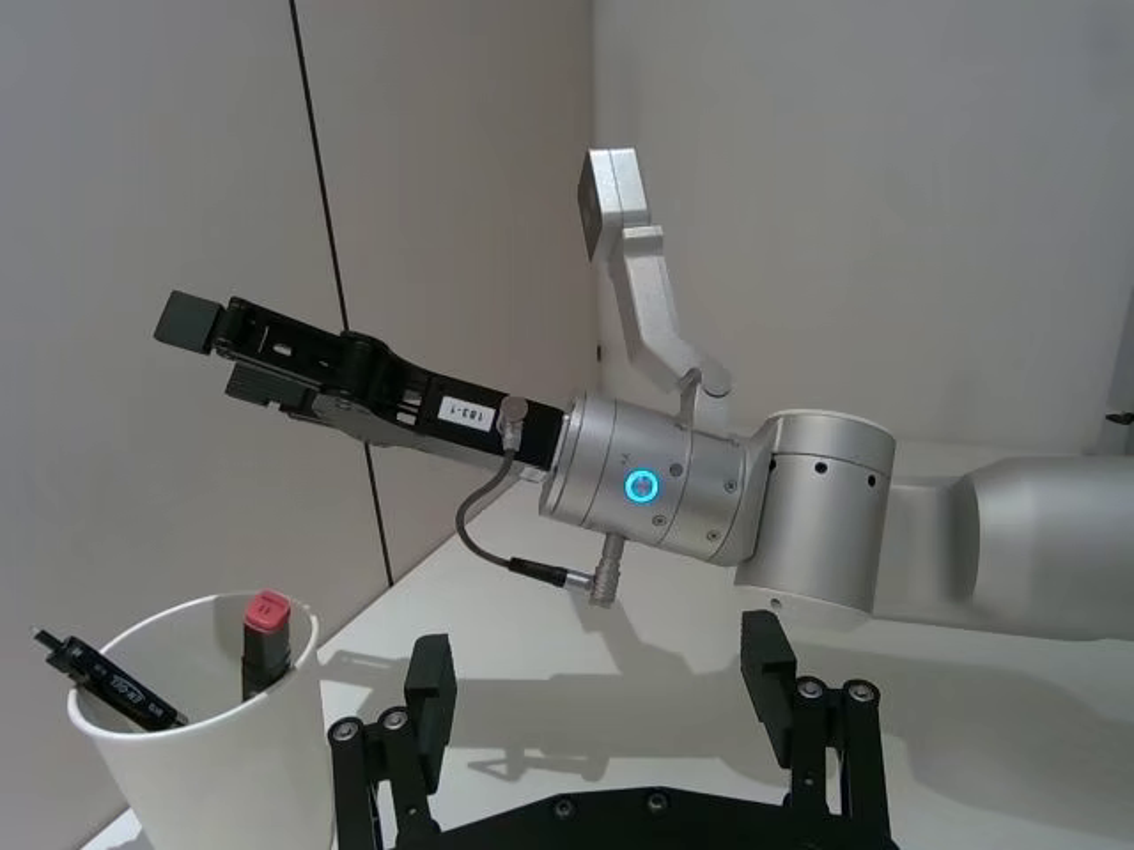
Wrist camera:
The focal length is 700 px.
- How wide must the gripper open to fit around the red-capped pen?
- Close to 1.5 cm.
- i need the depth for the cup
- It's roughly 24.2 cm from the lens.
